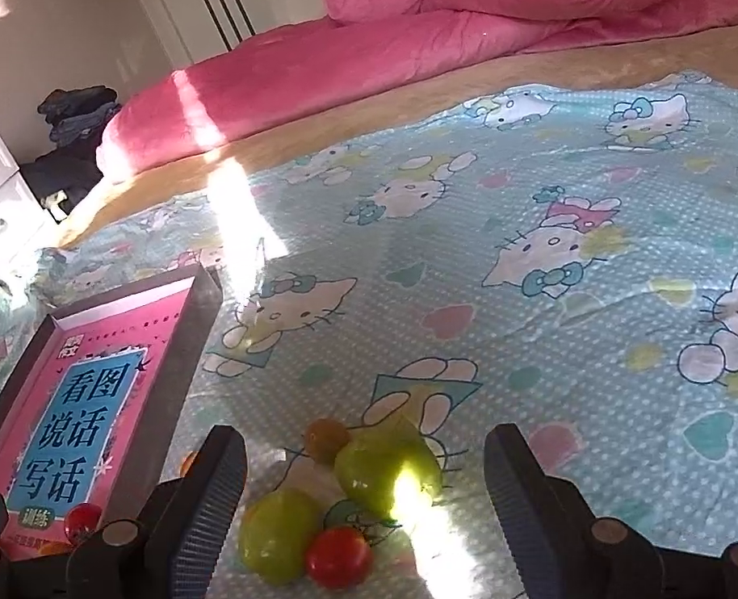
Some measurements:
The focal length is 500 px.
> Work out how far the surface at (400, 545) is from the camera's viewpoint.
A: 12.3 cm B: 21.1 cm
B
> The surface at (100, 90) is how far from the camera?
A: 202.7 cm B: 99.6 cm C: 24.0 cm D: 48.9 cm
A
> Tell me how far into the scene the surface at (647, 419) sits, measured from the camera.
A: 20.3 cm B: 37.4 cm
A
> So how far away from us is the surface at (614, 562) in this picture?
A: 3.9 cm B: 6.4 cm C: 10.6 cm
B
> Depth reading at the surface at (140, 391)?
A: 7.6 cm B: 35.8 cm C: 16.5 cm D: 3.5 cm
B
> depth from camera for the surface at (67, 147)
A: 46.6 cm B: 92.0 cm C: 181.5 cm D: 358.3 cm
C
